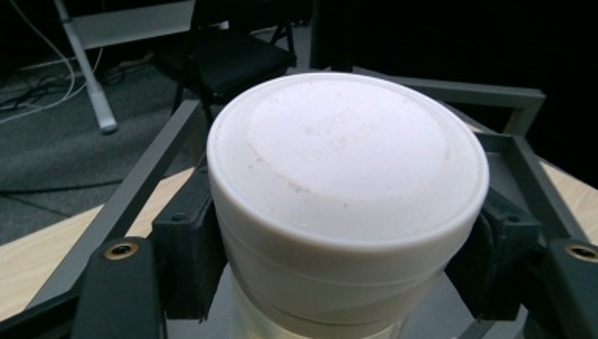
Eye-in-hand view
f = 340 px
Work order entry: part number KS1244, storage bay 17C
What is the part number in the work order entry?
KS1244
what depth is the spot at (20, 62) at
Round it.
2.0 metres
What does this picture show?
A white round-lidded container is held between the dark jaws of a gripper, with a wooden table, a grey frame and a black chair behind it.
